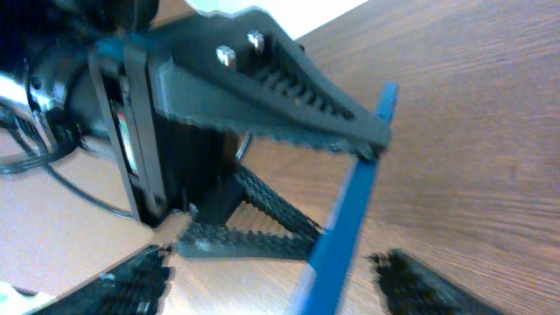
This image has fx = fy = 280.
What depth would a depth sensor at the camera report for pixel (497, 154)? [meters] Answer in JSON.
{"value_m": 0.227}
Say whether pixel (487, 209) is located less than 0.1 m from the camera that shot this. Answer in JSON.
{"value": false}
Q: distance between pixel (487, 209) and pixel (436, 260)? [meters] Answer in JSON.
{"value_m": 0.054}
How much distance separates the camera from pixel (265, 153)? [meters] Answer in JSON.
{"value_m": 0.537}
